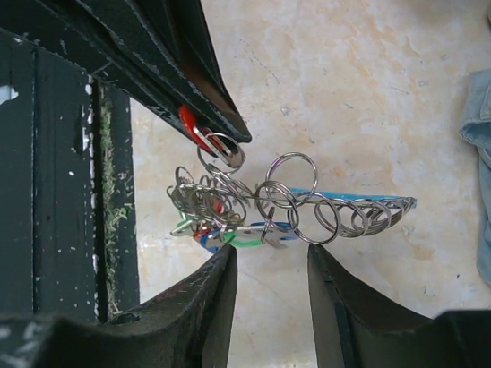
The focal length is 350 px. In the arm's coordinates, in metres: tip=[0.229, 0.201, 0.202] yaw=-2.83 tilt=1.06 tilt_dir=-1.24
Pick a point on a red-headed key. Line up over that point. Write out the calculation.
Red-headed key: at (189, 122)
Spot straight below the gripper: (282, 264)
Gap right in the image ≈ -0.032 m
Gap up in the image ≈ 0.047 m
Image right, in the arm's axes = (cos(yaw), sin(yaw)) = (cos(-2.83), sin(-2.83)) = (-0.952, -0.307)
Image up, in the arm's axes = (-sin(yaw), cos(yaw)) = (0.307, -0.952)
Move = gap right × image right + gap up × image up = -0.032 × (-0.952, -0.307) + 0.047 × (0.307, -0.952) = (0.045, -0.035) m
New position = tip + move = (0.229, 0.201) + (0.045, -0.035) = (0.274, 0.166) m
Length of the move = √(0.045² + (-0.035)²) = 0.057 m
Lined up already (within 0.02 m)? 0.057 ≥ 0.02, so no
